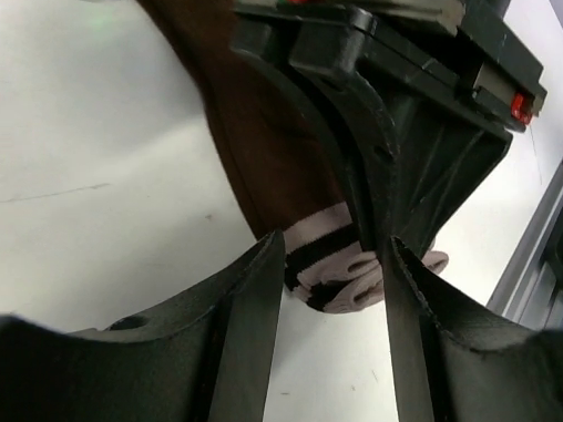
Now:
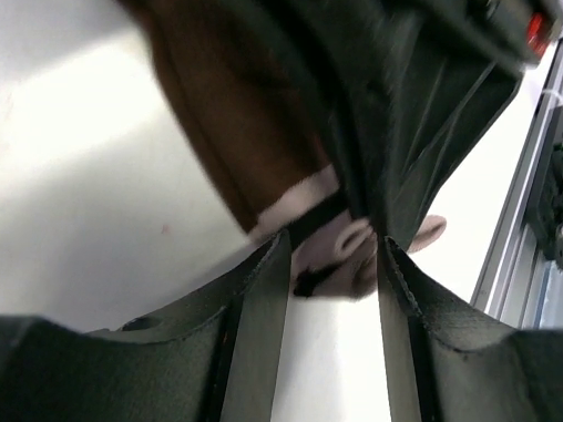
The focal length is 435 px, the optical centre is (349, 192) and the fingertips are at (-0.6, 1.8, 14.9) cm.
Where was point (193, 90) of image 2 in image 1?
[233, 135]
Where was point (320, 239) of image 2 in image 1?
[331, 261]
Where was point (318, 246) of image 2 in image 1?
[330, 267]
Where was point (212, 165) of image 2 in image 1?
[240, 193]
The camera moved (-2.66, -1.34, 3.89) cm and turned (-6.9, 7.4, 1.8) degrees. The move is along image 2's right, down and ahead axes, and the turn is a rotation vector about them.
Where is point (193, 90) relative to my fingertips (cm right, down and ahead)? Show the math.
Match in image 1: (233, 135)
Lens distortion: small
Corrected for the turn = (233, 135) rotated by (6.9, -7.4, -1.8) degrees = (164, 82)
Parallax in x = 164 − 193 = -29 px
Pixels from centre = 164 − 349 = -185 px
Depth = (focal length × move right − pixels from centre × move ahead) ÷ parallax = (435 × (-2.66) − (-185) × 3.89) ÷ (-29) = (-1157.1 − (-719.65)) ÷ (-29) = -437.45 ÷ (-29) = 15.1 cm
Right of the camera = (x − centre x) × depth ÷ focal length = (193 − 349) × 15.1 ÷ 435 = -5.4 cm
Down from the camera = (y − centre y) × depth ÷ focal length = (90 − 192) × 15.1 ÷ 435 = -3.5 cm
Offset = (right, down, depth) − fingertips = (-5.4, -3.5, 15.1) − (-0.6, 1.8, 14.9) = (-4.8, -5.3, 0.2) cm
Between the fingers? no
